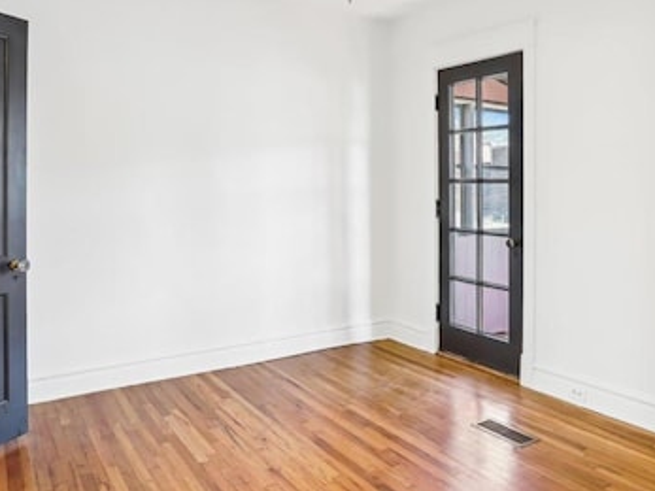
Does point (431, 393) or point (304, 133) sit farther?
point (304, 133)

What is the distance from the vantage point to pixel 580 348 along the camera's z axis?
3.74m

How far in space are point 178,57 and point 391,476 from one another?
10.1ft

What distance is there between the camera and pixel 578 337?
3754 millimetres

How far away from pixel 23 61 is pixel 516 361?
349cm

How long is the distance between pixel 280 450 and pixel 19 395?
145 centimetres

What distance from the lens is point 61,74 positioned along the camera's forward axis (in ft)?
13.5

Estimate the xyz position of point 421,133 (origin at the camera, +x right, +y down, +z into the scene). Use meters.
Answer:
(0.77, -0.91, 5.00)

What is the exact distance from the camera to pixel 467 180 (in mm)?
4647

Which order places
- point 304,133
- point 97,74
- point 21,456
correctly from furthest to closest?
point 304,133 → point 97,74 → point 21,456

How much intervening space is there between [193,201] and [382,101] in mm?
1834

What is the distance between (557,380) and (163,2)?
3.61m

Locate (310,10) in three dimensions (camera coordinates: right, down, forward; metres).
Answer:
(-0.13, -1.87, 4.91)

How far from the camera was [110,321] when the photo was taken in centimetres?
440

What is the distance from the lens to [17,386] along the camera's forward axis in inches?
144

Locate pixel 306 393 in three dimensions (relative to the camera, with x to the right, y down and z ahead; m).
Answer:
(-0.11, 0.93, 4.15)

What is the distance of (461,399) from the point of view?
3939 millimetres

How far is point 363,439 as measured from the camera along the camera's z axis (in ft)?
11.2

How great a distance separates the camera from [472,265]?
184 inches

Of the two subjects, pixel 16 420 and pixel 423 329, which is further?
pixel 423 329

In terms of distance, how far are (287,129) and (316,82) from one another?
0.47 m

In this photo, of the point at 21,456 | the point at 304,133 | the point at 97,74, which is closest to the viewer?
the point at 21,456

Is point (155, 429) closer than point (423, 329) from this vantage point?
Yes
